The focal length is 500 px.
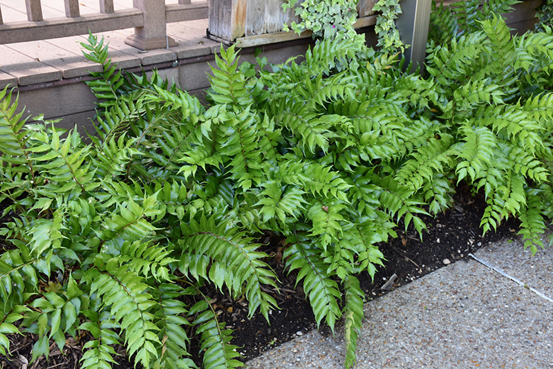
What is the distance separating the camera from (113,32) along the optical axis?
3.98 metres

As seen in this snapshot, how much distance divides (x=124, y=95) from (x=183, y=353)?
1793mm

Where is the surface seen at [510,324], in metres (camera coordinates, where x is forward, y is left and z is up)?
(2.88, -1.36, -0.81)

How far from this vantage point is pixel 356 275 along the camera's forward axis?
3.12 m

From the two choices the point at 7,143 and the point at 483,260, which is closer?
the point at 7,143

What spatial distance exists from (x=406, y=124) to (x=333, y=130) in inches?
22.7

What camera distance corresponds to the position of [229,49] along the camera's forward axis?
2.72 metres

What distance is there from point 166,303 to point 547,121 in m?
2.73

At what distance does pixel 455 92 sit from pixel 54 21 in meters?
2.74

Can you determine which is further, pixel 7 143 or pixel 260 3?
pixel 260 3

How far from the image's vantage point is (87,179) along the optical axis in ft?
8.27

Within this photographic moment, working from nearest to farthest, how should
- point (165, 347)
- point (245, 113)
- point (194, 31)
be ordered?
point (165, 347)
point (245, 113)
point (194, 31)

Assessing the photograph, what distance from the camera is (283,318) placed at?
280 cm

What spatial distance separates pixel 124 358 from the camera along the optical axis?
2.46m

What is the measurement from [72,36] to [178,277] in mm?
2096

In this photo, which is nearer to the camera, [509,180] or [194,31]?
[509,180]

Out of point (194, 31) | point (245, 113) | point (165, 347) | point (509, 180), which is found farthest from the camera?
point (194, 31)

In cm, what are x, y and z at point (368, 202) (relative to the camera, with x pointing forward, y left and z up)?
(302, -56, -11)

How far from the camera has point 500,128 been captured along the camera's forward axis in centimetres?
318

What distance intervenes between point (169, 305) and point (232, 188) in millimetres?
814

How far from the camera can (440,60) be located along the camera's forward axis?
3750 millimetres

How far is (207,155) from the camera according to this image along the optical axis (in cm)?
281

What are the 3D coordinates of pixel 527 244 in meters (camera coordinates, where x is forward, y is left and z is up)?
(3.34, -1.68, -0.41)
